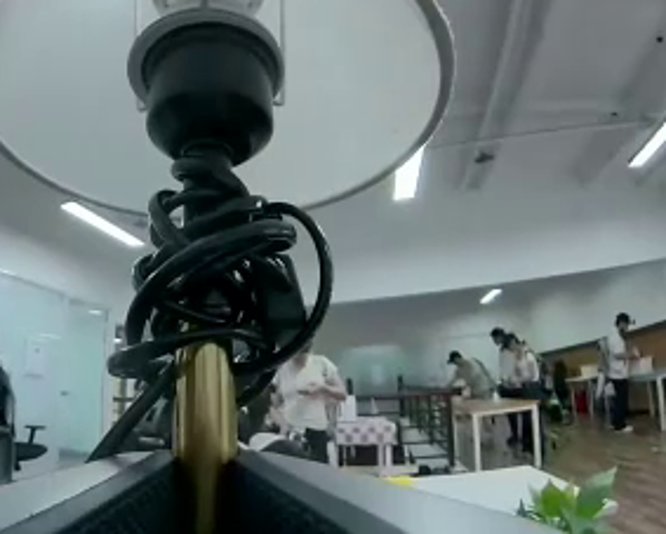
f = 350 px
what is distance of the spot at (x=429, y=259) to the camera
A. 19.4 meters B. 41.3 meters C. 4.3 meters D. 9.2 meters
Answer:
C
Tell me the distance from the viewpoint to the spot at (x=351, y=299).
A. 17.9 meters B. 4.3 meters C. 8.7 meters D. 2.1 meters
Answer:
B
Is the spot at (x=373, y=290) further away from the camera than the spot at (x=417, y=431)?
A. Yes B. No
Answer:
B
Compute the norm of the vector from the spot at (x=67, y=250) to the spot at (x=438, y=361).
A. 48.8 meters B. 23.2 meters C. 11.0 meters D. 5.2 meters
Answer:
D
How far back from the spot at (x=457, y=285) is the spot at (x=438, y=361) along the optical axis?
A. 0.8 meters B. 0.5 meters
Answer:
A
